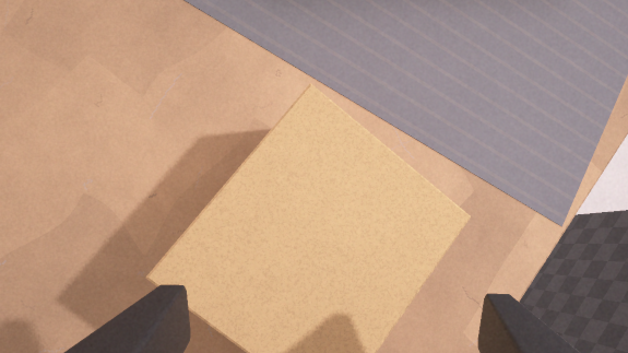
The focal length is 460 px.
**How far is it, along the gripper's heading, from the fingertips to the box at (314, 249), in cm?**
3.8 cm.

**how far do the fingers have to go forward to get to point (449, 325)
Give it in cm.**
9.2 cm.

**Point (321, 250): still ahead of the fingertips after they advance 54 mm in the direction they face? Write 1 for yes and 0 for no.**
0

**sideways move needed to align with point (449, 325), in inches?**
2.1 in right.

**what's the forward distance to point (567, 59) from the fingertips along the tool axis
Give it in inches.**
6.5 in.

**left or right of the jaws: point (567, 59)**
Right.

